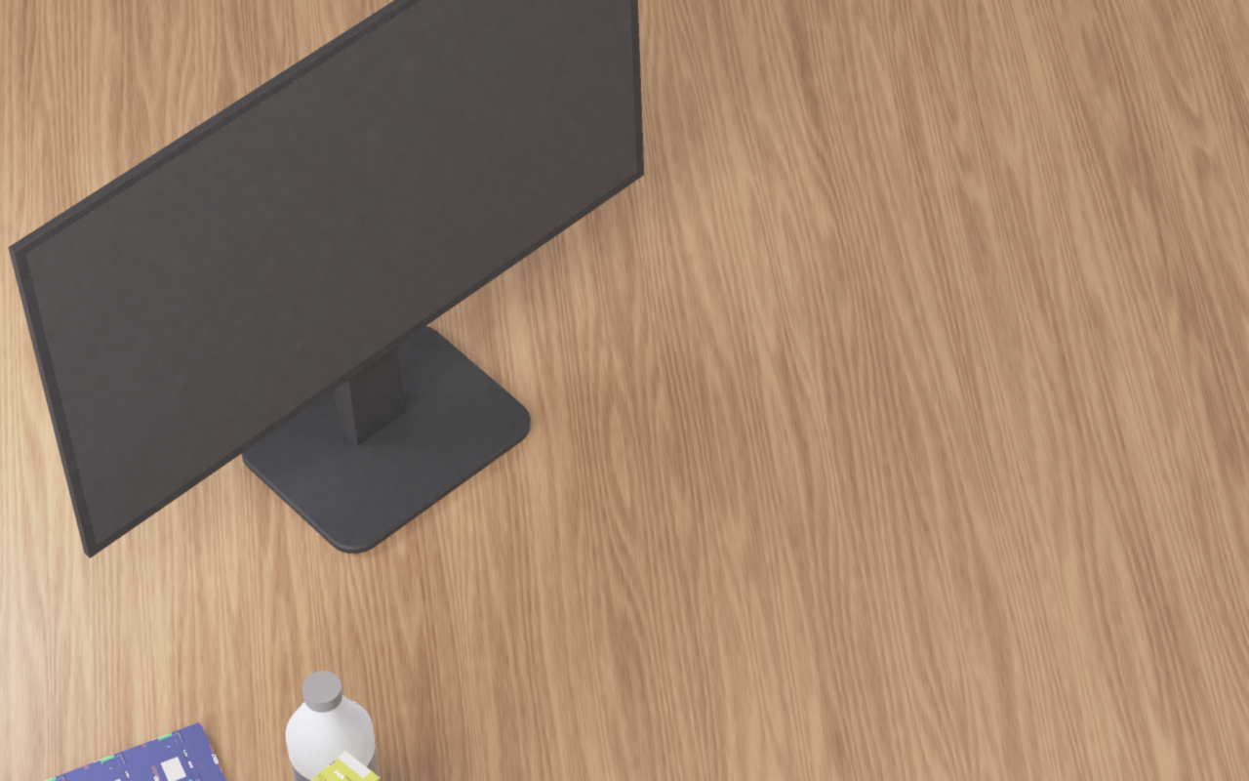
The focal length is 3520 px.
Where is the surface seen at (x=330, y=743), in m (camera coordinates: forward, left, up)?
(2.723, 0.228, -0.273)

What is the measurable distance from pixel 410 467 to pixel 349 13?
1.899 feet

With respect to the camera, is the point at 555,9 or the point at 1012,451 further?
the point at 1012,451

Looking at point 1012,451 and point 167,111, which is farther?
point 167,111

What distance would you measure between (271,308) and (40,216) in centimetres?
50.9

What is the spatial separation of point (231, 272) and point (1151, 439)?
840mm

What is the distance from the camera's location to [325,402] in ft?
10.288

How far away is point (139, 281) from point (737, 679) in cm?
61.3

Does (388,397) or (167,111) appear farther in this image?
(167,111)

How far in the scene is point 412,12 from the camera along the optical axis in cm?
277.2

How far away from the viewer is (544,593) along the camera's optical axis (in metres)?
3.010

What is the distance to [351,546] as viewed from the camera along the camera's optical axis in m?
3.035

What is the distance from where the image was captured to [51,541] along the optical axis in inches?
120.46

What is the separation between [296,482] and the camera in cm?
308.0

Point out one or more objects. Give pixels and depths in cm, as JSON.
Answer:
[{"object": "bottle", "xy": [328, 728], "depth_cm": 271.8}]

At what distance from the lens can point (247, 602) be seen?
3.012m

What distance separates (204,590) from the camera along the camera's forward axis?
302.2 cm

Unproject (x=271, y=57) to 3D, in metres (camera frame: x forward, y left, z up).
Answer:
(3.423, 0.343, 0.324)
